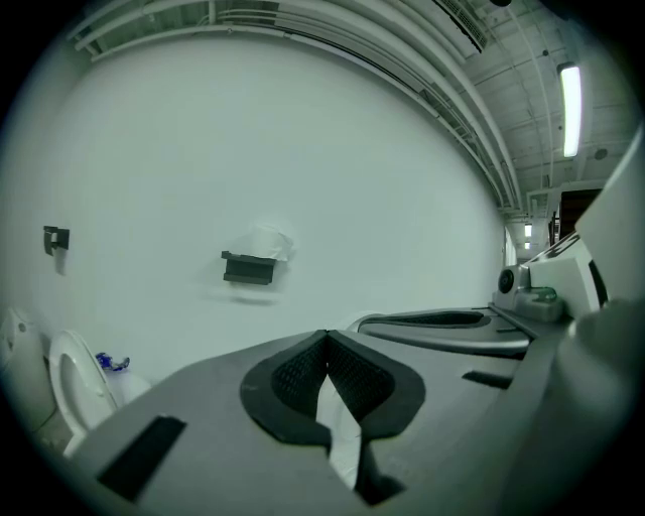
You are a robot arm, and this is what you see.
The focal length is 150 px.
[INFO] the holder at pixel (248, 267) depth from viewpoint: 51 cm
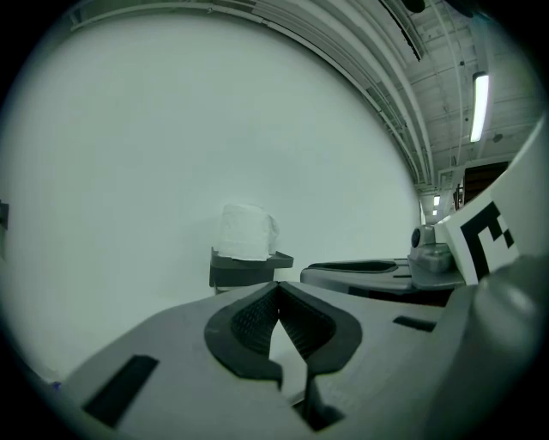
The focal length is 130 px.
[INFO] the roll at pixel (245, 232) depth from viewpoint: 22 cm
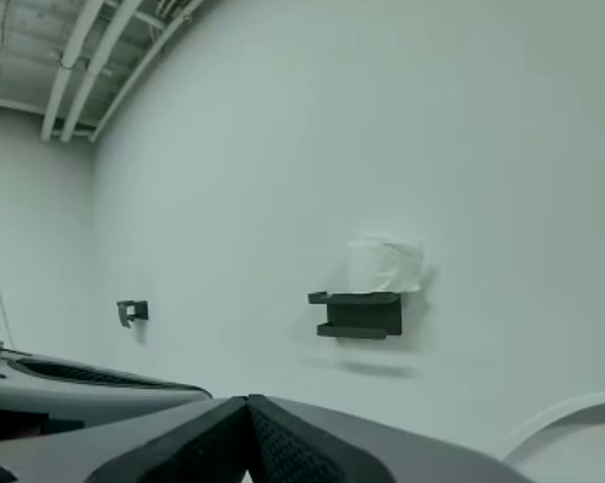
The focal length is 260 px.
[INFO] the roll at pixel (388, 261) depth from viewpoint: 47 cm
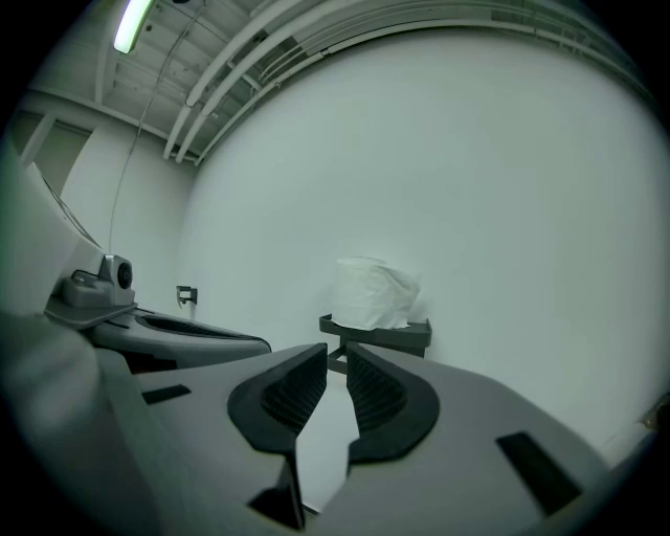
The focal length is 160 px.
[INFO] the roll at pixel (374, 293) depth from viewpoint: 21 cm
